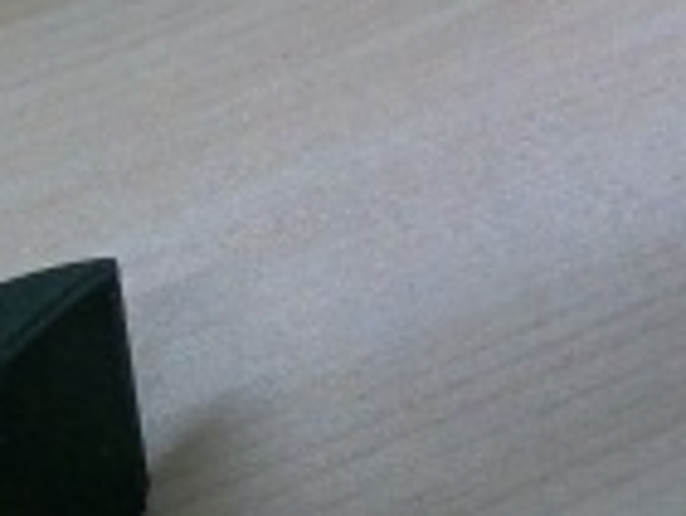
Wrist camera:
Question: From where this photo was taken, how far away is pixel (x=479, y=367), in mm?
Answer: Approx. 107 mm.

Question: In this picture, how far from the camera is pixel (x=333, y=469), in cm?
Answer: Approx. 10.6 cm.

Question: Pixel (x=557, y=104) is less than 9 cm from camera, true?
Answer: No.

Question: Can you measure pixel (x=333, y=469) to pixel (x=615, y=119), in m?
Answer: Approx. 0.049 m.

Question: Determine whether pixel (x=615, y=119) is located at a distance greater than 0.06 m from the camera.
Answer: Yes.

